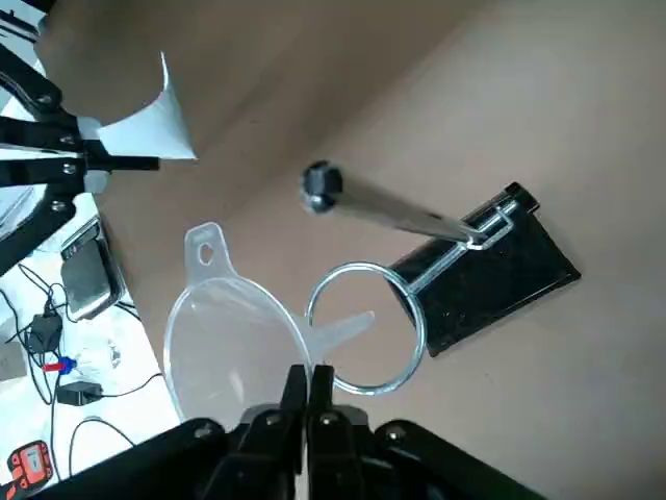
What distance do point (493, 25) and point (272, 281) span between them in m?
0.486

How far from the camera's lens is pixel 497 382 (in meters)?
0.512

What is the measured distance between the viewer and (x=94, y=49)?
0.904 m

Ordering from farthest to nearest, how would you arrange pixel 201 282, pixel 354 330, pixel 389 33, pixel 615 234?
pixel 389 33, pixel 615 234, pixel 354 330, pixel 201 282

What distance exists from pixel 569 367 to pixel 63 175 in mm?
551

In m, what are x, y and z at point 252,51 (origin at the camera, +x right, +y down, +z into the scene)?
(-0.144, -0.356, 0.700)

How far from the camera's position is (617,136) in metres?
0.459

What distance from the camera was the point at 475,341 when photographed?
0.526m

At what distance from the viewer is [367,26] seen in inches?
23.71

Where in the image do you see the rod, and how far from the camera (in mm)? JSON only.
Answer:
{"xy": [402, 211], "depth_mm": 110}

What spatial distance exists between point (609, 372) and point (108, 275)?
86.5 centimetres

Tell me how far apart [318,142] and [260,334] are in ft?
1.589

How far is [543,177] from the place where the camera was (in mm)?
493

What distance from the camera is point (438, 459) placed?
9.1cm

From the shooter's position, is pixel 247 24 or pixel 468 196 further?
pixel 247 24

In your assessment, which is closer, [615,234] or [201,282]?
[201,282]

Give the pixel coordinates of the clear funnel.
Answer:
[233, 344]

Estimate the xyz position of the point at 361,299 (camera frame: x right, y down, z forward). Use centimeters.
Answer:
(4.0, 6.4, 59.8)

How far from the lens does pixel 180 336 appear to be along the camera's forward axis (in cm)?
19.8
